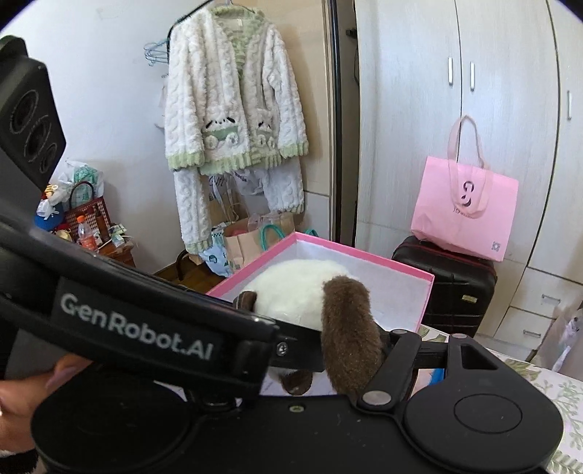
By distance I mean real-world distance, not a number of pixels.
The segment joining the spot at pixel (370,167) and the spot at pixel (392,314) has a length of 705 mm.
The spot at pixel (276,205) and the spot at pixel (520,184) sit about 1010 mm from each other.
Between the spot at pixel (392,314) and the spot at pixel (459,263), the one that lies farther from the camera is the spot at pixel (459,263).
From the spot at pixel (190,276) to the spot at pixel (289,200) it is 814 mm.
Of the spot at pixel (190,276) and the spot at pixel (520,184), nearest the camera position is the spot at pixel (520,184).
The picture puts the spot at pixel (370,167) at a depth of 917 mm.
